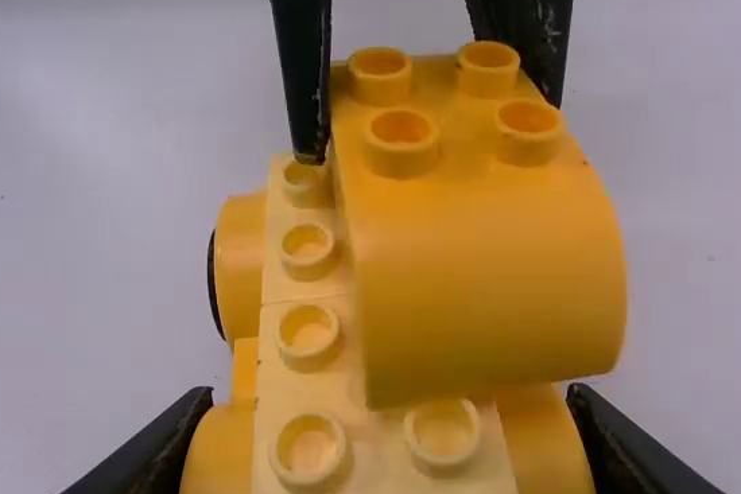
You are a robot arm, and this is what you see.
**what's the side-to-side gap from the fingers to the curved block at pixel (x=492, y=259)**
Maybe 11 mm right.

